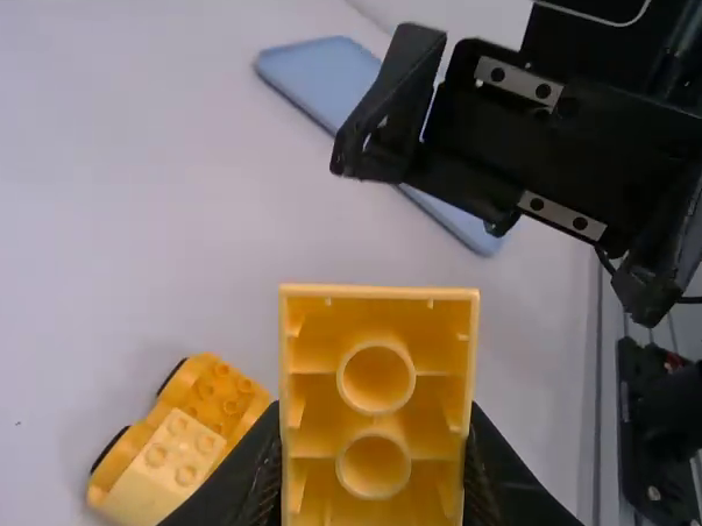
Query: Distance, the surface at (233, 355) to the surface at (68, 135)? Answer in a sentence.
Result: In the real scene, the surface at (233, 355) and the surface at (68, 135) are separated by 21.9 cm, point to point.
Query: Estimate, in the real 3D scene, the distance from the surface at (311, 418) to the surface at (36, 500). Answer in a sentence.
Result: The Euclidean distance from the surface at (311, 418) to the surface at (36, 500) measures 21.0 cm.
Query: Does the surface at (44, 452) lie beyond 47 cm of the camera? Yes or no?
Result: no
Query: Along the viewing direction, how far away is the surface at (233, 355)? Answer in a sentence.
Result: The distance from the camera to the surface at (233, 355) is 30.7 cm.
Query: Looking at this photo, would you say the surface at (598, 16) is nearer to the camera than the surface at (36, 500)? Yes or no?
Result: yes
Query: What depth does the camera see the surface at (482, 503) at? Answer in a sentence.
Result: The z-distance from the camera to the surface at (482, 503) is 6.2 cm.
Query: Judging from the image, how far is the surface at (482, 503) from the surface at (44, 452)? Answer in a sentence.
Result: Measured in 3D, the distance from the surface at (482, 503) to the surface at (44, 452) is 24.3 cm.
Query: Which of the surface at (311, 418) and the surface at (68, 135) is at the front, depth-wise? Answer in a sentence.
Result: Of the surface at (311, 418) and the surface at (68, 135), the lower depth value goes to the surface at (311, 418).
